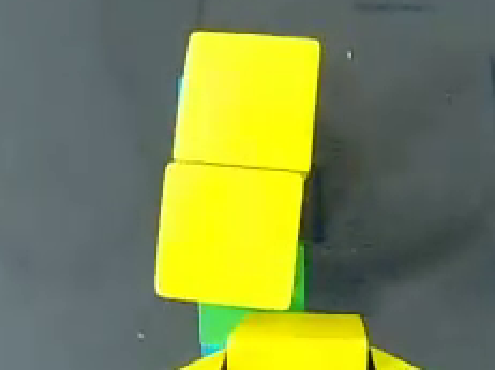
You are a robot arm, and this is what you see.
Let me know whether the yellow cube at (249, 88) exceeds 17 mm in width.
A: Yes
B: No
A
